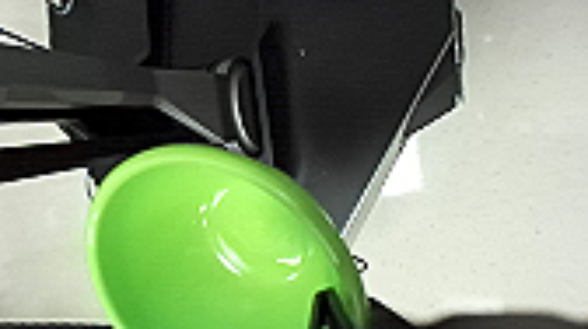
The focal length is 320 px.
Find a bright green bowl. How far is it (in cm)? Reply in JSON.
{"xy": [211, 246], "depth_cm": 17.3}
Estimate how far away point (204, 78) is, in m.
0.32
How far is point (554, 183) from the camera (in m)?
0.62
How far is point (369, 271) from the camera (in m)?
0.76
